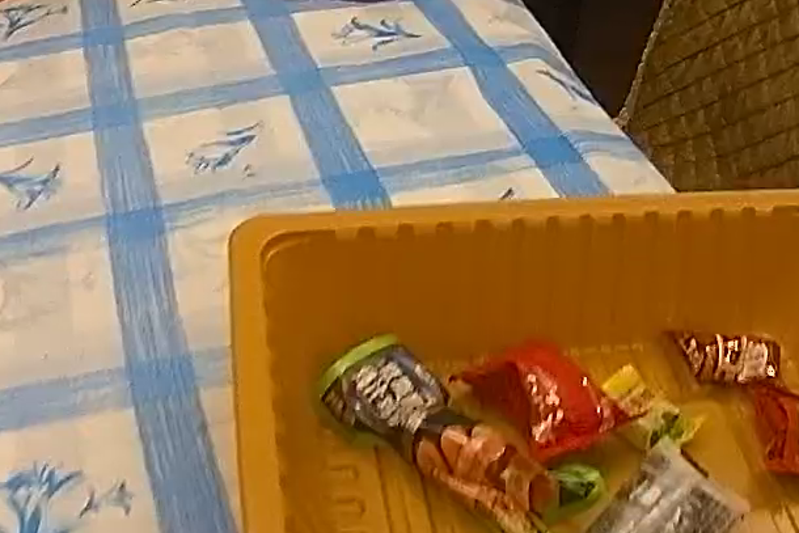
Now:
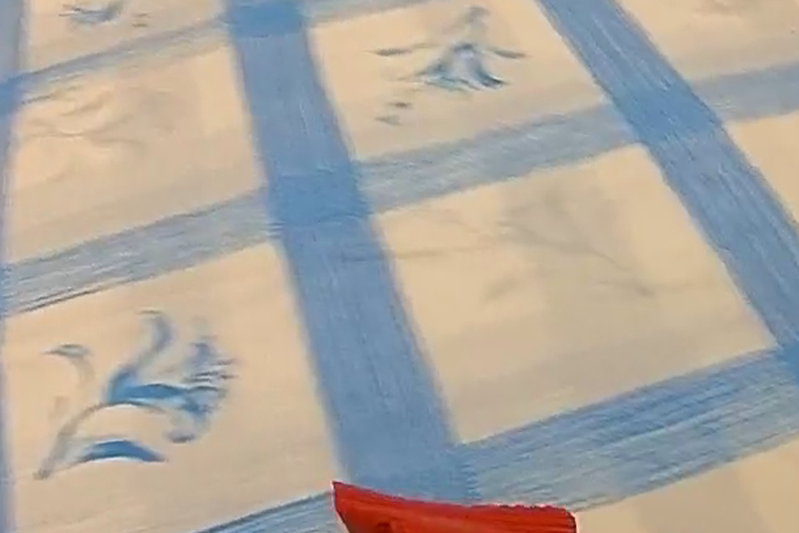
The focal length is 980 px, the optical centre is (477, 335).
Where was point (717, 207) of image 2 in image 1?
out of view
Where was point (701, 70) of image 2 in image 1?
out of view
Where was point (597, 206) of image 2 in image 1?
out of view
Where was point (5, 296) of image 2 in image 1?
out of view
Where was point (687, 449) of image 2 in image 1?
out of view
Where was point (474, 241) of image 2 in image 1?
out of view
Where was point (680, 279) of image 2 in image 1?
out of view
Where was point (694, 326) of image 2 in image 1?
out of view
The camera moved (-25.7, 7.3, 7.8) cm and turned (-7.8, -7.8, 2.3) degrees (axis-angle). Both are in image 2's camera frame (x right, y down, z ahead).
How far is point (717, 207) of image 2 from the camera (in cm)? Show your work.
In image 1: out of view, so can't triangulate
Estimated depth ≈ 29.0 cm
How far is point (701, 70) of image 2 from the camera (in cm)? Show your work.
In image 1: out of view, so can't triangulate
Estimated depth ≈ 33.3 cm
